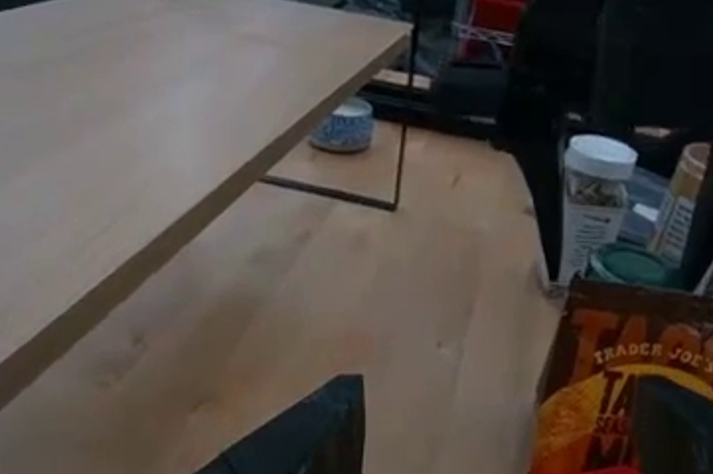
Q: Is the pointing axis of your fingers within 49 millimeters of the brown packet? Return a boolean.
A: False
Q: How far do the fingertips need to slide left or right to match up with the white lid located at (599, 155)? Answer in a sentence.
A: Measured left/right from the fingertips, the white lid located at (599, 155) sits 88 millimeters right.
Q: What's the remaining forward stroke to the brown packet? Answer in a sentence.
A: Measured along the approach axis, the fingertips are short of the brown packet by 141 millimeters.
Q: Would moving the gripper 420 millimeters in its pointing direction leave it still before the white lid located at (599, 155)? Return a boolean.
A: False
